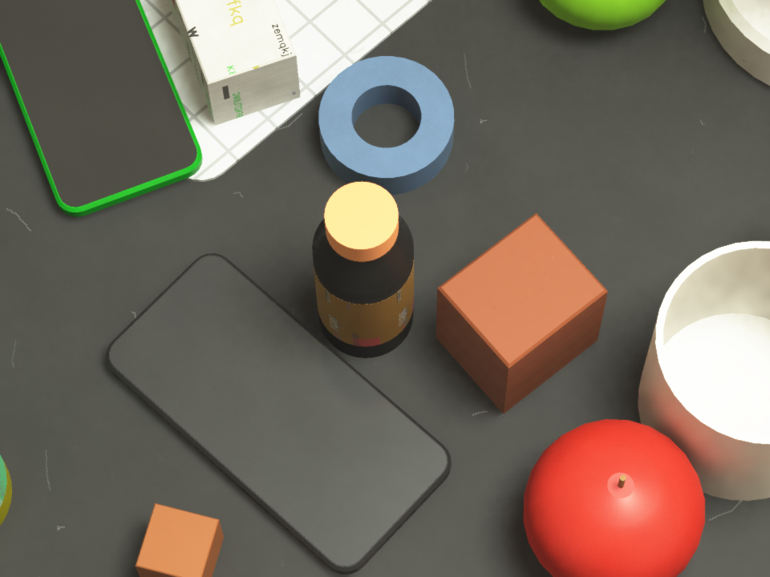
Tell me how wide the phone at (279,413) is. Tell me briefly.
Approximately 7.3 cm.
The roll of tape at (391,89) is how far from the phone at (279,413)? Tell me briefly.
Roughly 16.3 cm.
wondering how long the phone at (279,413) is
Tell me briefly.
Around 15.2 cm, longest side.
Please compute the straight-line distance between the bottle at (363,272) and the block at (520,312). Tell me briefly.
About 7.1 cm apart.
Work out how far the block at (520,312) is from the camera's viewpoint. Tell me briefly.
Depth: 97.2 cm.
